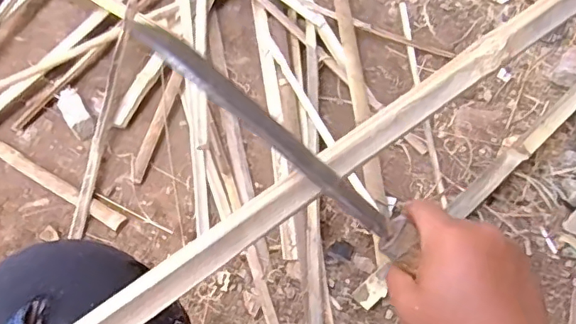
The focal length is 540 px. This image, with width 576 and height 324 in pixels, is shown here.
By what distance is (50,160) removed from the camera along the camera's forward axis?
983 mm

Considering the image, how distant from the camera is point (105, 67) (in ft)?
3.71

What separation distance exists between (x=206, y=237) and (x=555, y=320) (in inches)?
27.66

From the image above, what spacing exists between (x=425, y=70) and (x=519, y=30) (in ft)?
2.49

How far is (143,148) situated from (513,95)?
0.75 metres

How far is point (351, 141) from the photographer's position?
38.3 cm

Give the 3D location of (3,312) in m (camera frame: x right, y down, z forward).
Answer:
(-0.190, 0.102, 0.365)

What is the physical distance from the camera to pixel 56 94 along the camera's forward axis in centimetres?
105.6

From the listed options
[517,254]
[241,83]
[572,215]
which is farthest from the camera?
[241,83]

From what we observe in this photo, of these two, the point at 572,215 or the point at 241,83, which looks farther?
the point at 241,83

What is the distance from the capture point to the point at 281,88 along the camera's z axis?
3.544 feet

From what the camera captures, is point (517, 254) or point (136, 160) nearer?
point (517, 254)

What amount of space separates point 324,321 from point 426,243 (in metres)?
0.49

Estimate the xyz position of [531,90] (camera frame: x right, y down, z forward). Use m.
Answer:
(0.513, -0.146, 1.123)

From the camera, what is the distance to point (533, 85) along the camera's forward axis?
1132 millimetres

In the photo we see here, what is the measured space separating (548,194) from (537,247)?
116 mm

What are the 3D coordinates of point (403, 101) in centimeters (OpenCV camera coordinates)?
(8.4, -4.2, 39.0)

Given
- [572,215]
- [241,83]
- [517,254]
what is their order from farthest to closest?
[241,83] > [572,215] > [517,254]

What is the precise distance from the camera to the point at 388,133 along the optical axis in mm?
390

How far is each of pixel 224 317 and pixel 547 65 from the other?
87.9cm

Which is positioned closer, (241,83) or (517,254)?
(517,254)

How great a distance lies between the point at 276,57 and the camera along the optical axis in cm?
112.4

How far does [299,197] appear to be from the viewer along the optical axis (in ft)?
1.24
